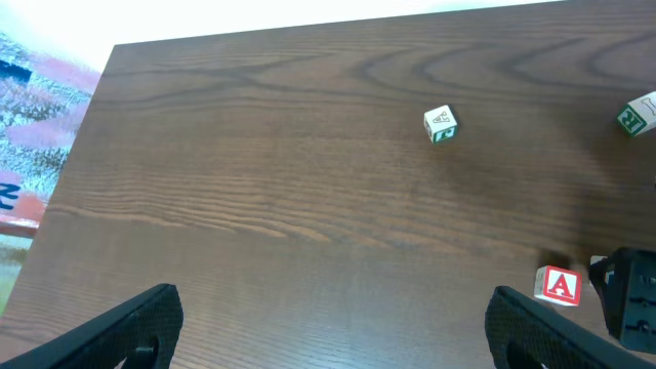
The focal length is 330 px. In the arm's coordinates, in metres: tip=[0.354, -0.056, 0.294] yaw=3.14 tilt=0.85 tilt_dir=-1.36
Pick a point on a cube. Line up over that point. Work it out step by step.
Cube: at (441, 123)
Going straight down, the gripper lands at: (392, 310)
Gap right in the image ~ 0.072 m
Gap up in the image ~ 0.209 m
Image right, in the arm's axes = (cos(yaw), sin(yaw)) = (cos(3.14), sin(3.14)) = (-1.000, 0.002)
Image up, in the arm's axes = (-sin(yaw), cos(yaw)) = (-0.002, -1.000)
Move = gap right * image right + gap up * image up = 0.072 * (-1.000, 0.002) + 0.209 * (-0.002, -1.000) = (-0.072, -0.209) m
New position = tip + move = (0.354, -0.056) + (-0.072, -0.209) = (0.282, -0.265) m
Distance to move = sqrt((-0.072)**2 + (-0.209)**2) = 0.221 m
Lined up already (within 0.02 m)? 0.221 >= 0.02, so no
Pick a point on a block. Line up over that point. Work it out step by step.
Block: at (557, 290)
Going straight down, the gripper lands at: (392, 310)
Gap right in the image ~ 0.157 m
Gap up in the image ~ 0.016 m
Image right, in the arm's axes = (cos(yaw), sin(yaw)) = (cos(3.14), sin(3.14)) = (-1.000, 0.002)
Image up, in the arm's axes = (-sin(yaw), cos(yaw)) = (-0.002, -1.000)
Move = gap right * image right + gap up * image up = 0.157 * (-1.000, 0.002) + 0.016 * (-0.002, -1.000) = (-0.157, -0.016) m
New position = tip + move = (0.354, -0.056) + (-0.157, -0.016) = (0.197, -0.072) m
Distance to move = sqrt((-0.157)**2 + (-0.016)**2) = 0.158 m
Lined up already (within 0.02 m)? 0.158 >= 0.02, so no
